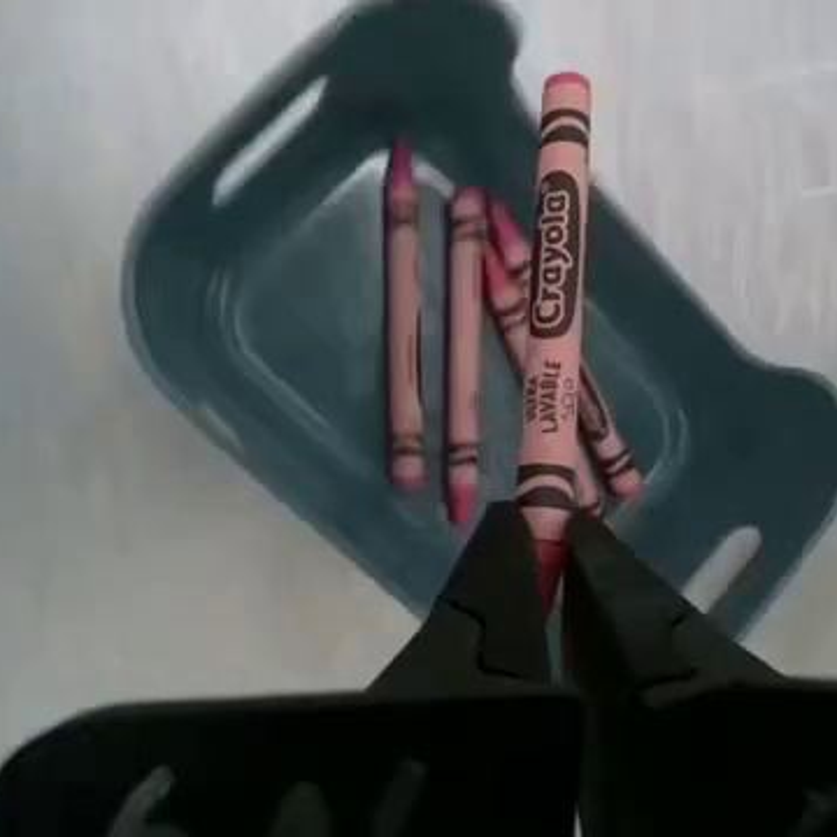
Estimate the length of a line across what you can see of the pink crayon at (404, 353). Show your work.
True span ≈ 9.2 cm
Edge pixels: (398, 140), (408, 486)
Span in the image = √((408 - 398)² + (486 - 140)²) = 346 px
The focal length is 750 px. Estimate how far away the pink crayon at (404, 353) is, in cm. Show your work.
Distance from the camera = focal length · true span / span in the image = 750 · 9.2 / 346 = 19.9 cm
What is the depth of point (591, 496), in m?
0.219
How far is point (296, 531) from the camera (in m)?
0.212
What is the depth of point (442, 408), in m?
0.208
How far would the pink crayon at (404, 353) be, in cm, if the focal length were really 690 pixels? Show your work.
Distance from the camera = focal length · true span / span in the image = 690 · 9.2 / 346 = 18.3 cm
